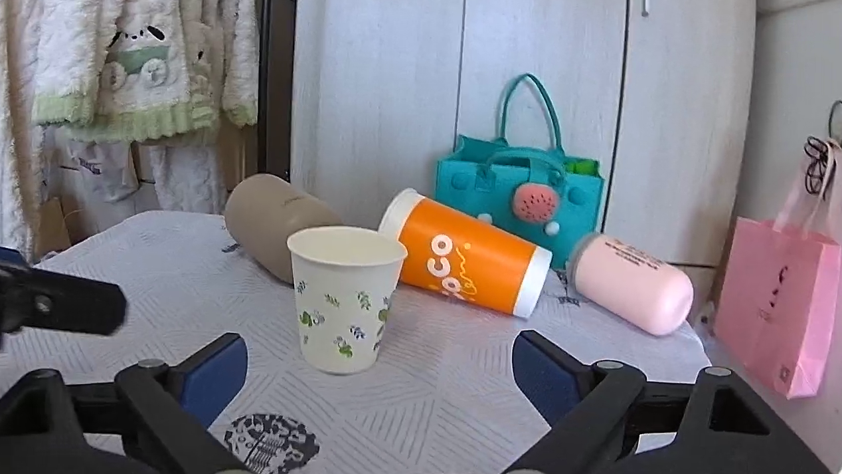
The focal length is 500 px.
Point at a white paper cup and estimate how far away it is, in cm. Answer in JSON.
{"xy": [347, 270], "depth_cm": 27.6}
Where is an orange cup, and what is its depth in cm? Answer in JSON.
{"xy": [462, 258], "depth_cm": 38.1}
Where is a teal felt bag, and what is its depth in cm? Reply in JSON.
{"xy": [477, 180], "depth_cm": 82.2}
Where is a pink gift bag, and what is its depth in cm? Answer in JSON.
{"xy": [775, 312], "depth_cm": 64.4}
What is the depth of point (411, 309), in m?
0.395
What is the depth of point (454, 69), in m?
0.963
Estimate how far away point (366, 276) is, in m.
0.281
